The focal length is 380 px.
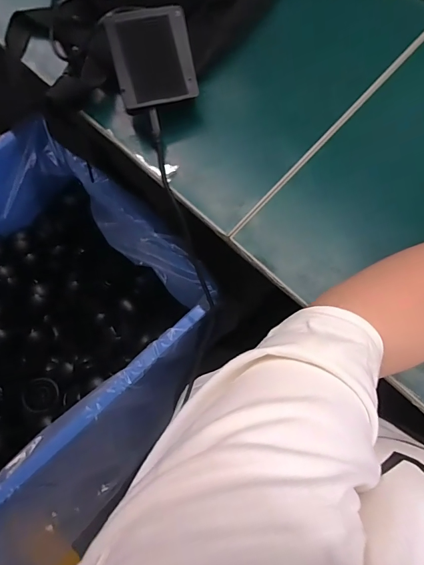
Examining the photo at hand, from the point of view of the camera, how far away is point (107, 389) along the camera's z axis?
48.6 cm

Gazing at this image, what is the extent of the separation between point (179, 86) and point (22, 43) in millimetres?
204

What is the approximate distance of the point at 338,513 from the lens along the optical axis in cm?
15.1

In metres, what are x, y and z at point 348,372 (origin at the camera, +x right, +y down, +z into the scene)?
(0.083, 0.055, 0.226)

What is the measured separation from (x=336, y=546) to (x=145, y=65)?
0.386 meters

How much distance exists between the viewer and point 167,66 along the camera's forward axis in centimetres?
36.0

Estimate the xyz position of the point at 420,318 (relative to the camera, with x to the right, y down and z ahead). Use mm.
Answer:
(181, 31, 322)

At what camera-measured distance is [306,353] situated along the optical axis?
22.6 centimetres

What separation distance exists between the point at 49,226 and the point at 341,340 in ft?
2.077

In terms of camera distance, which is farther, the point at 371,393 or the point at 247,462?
the point at 371,393

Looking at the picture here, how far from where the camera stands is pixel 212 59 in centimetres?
41.0

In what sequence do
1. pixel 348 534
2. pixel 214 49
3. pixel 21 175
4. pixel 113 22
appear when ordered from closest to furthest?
pixel 348 534
pixel 113 22
pixel 214 49
pixel 21 175

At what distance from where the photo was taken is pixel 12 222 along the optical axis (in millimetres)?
683

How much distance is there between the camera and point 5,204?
0.646 meters

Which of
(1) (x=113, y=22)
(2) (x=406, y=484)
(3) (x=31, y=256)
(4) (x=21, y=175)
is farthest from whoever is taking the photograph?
(3) (x=31, y=256)

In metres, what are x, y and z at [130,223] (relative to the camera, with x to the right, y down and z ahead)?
(-0.117, -0.085, 0.558)

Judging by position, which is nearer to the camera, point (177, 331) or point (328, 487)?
point (328, 487)

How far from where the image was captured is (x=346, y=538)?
0.147 meters

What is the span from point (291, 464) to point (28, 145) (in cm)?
62.8

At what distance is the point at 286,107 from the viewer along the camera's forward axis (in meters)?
0.419

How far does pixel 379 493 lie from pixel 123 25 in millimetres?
406

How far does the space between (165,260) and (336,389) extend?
1.234ft
